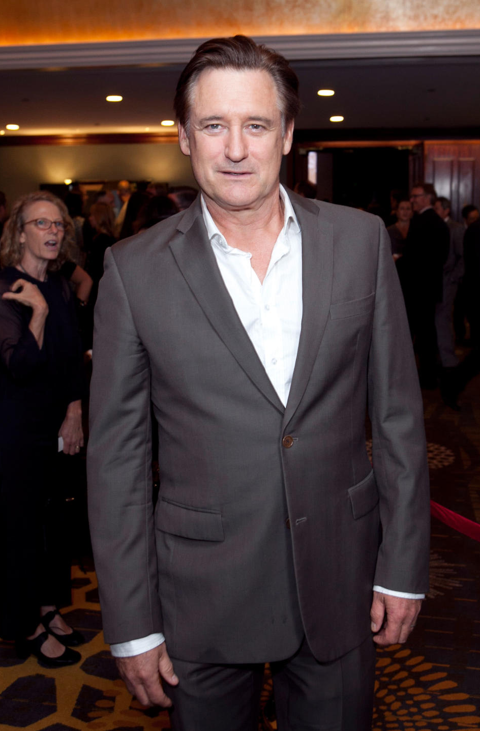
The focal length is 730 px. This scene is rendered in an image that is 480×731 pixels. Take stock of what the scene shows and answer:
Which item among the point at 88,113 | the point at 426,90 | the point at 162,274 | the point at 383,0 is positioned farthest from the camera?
the point at 88,113

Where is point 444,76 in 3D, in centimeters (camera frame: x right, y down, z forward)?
(216, -306, 768)

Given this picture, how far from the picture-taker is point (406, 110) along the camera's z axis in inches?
401

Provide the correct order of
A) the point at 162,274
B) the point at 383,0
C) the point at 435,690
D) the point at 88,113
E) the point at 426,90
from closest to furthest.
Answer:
the point at 162,274, the point at 435,690, the point at 383,0, the point at 426,90, the point at 88,113

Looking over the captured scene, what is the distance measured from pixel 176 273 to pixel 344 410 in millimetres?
389

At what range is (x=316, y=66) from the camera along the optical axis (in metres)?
7.02

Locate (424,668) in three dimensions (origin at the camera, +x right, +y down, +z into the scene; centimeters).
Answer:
(69, 113, 271)

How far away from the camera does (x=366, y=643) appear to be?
141 cm

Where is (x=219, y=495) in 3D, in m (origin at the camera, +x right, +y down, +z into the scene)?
(-0.04, 0.23, 1.27)

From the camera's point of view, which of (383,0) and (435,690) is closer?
(435,690)

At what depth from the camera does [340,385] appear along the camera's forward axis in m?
1.30

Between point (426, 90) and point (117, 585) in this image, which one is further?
point (426, 90)

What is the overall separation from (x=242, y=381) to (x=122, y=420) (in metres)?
0.23

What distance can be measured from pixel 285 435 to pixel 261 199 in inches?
16.7

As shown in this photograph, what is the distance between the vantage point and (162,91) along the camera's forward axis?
28.0 ft

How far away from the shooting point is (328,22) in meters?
6.70

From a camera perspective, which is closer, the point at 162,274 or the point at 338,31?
the point at 162,274

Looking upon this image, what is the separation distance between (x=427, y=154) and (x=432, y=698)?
37.4 feet

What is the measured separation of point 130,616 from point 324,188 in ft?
41.5

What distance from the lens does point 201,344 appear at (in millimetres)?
1247

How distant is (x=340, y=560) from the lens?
134cm

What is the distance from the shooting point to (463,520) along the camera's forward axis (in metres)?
2.14

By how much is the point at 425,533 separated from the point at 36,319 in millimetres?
1790
